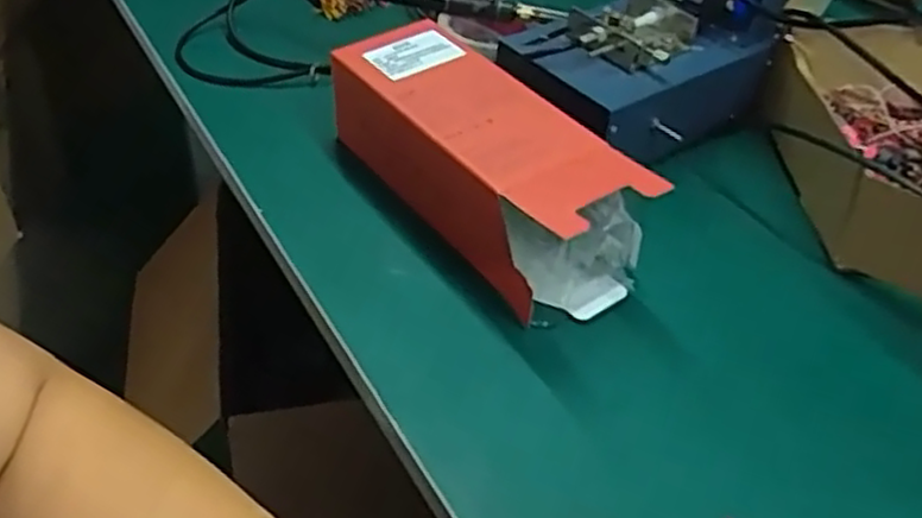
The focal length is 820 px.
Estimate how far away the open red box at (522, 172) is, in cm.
52.5
